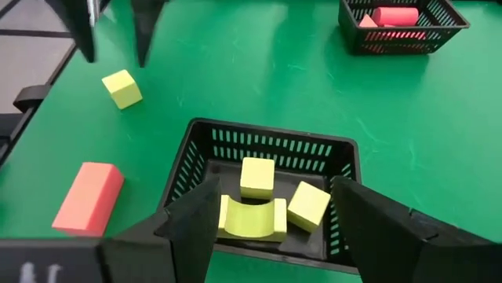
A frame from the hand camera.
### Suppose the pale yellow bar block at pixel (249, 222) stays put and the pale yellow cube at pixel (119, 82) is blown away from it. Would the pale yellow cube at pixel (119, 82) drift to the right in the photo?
no

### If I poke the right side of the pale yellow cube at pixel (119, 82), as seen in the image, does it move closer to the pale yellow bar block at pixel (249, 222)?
no

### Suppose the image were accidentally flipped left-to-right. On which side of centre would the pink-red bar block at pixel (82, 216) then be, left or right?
right

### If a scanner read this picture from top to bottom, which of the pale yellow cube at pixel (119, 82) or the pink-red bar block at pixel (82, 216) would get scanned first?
the pale yellow cube

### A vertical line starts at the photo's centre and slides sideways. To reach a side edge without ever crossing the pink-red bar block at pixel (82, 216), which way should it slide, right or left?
right

